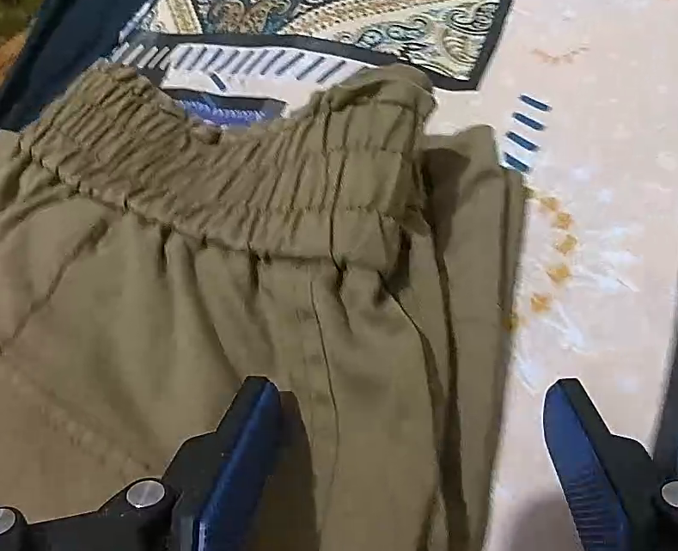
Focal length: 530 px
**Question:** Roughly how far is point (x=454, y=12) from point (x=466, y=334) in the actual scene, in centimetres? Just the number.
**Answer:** 17.0

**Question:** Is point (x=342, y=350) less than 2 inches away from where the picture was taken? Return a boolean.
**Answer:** false

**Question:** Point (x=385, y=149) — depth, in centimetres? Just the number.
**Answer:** 14.0

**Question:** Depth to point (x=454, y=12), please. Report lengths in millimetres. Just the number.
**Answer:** 225

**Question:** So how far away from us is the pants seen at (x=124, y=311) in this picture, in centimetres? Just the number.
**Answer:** 14.1

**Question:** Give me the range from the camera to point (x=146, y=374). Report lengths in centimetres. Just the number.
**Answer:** 13.2

